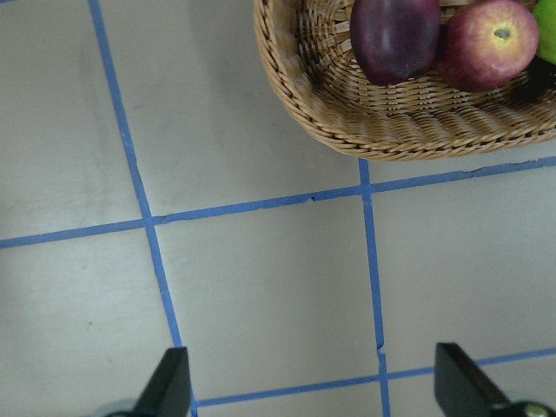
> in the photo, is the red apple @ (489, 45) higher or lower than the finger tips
Higher
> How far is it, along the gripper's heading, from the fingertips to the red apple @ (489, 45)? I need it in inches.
6.9 inches
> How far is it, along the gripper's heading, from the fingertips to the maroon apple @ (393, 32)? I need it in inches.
7.1 inches
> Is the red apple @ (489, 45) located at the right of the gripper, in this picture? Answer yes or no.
Yes
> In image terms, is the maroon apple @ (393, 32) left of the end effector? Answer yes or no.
No
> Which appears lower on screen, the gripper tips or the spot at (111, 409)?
The spot at (111, 409)
